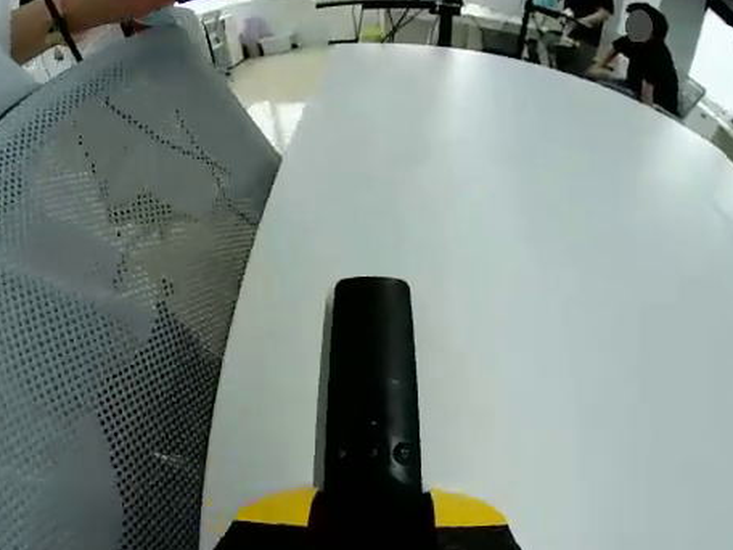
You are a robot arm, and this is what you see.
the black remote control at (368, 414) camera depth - 11.5 centimeters.
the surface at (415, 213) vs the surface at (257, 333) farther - The surface at (415, 213).
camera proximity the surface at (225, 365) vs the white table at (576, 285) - The surface at (225, 365).
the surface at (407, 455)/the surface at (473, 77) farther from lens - The surface at (473, 77).
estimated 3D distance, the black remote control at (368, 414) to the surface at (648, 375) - 16.9 centimeters.
